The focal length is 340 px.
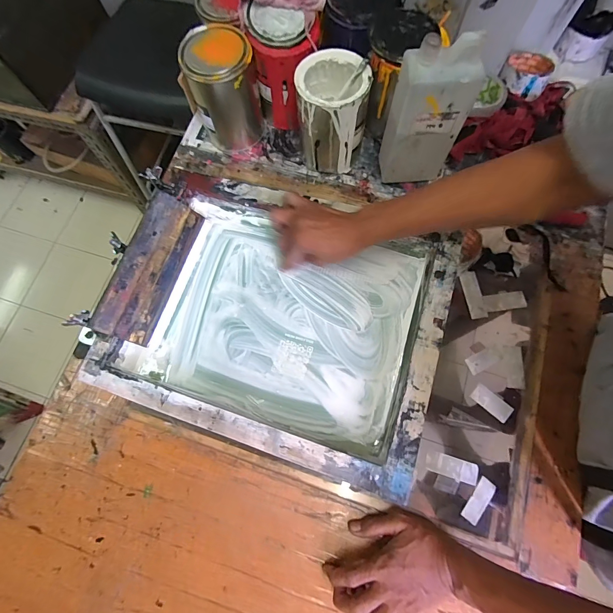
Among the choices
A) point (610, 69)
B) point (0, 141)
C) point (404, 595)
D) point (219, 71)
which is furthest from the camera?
point (0, 141)

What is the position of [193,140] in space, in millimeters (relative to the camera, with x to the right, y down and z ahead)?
(-208, -307, 629)

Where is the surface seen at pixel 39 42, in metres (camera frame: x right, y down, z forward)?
(-0.654, -0.645, 0.833)

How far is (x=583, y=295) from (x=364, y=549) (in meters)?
0.491

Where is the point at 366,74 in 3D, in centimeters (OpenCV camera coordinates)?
(8.5, -33.1, 48.7)

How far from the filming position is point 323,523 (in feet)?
1.477

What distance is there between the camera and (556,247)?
1.815ft

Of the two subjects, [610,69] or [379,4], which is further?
[610,69]

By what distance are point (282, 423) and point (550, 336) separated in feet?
1.348

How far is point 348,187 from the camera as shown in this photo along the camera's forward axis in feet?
1.962

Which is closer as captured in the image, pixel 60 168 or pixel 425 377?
pixel 425 377

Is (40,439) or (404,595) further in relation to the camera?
(40,439)

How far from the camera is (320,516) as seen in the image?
17.86 inches

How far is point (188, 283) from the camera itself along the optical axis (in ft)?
1.793

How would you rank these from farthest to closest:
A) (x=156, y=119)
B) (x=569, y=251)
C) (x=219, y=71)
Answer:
(x=156, y=119) → (x=569, y=251) → (x=219, y=71)

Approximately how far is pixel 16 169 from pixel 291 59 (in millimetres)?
1421

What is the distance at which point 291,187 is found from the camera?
60.4 cm

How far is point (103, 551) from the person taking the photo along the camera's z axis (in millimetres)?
450

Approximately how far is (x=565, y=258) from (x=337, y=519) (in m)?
0.527

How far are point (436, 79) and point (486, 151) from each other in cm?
23.7

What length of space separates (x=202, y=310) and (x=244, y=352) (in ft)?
0.332

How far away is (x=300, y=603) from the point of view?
424 mm

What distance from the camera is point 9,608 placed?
1.434ft
